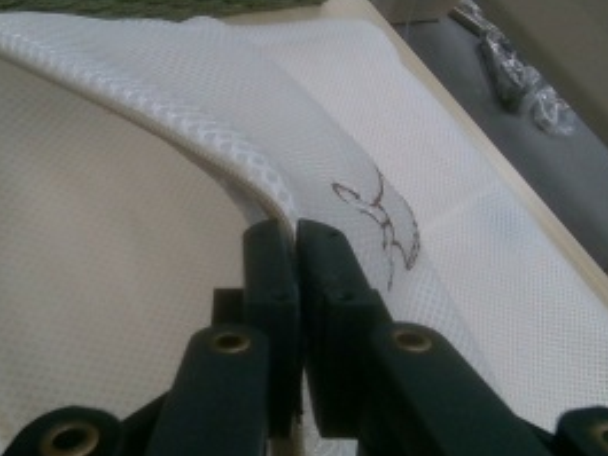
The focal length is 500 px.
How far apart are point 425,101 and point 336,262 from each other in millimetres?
387

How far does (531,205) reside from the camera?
44.6cm

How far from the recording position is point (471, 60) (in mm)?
2052

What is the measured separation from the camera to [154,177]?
10.32 inches

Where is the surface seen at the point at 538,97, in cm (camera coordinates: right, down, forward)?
(85.7, -48.5, 195.9)

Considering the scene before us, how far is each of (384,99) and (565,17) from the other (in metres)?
1.19

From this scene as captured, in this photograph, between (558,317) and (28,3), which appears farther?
(558,317)

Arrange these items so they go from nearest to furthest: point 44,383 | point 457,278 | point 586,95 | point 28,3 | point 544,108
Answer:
point 44,383, point 28,3, point 457,278, point 586,95, point 544,108

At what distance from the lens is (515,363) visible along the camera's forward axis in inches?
13.20

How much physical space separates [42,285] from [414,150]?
292 mm

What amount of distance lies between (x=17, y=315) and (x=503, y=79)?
6.687 feet

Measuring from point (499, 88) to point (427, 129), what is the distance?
1.73 metres

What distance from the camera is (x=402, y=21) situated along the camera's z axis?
1883 mm

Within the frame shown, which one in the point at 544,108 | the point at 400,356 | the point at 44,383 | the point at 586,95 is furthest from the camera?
the point at 544,108

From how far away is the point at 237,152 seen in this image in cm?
11.3

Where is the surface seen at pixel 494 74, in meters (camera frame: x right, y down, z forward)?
(0.711, -0.583, 1.982)

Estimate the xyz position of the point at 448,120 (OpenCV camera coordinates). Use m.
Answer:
(0.123, -0.093, 0.449)

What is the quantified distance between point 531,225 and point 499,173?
0.176 feet

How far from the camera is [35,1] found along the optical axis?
26.2 centimetres

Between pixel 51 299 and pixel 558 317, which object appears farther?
pixel 558 317

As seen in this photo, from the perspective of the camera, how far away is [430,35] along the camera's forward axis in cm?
200.9

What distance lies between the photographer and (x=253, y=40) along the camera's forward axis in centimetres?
38.6

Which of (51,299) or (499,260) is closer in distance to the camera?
(51,299)
